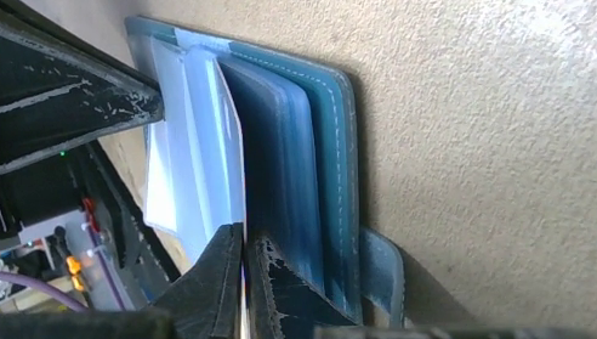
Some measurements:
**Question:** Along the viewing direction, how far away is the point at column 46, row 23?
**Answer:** around 197mm

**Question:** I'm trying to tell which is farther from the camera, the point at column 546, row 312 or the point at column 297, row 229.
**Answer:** the point at column 297, row 229

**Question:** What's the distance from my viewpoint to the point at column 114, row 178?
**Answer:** around 400mm

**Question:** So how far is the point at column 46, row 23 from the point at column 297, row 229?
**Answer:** around 134mm

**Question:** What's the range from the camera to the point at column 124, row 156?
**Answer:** around 347mm

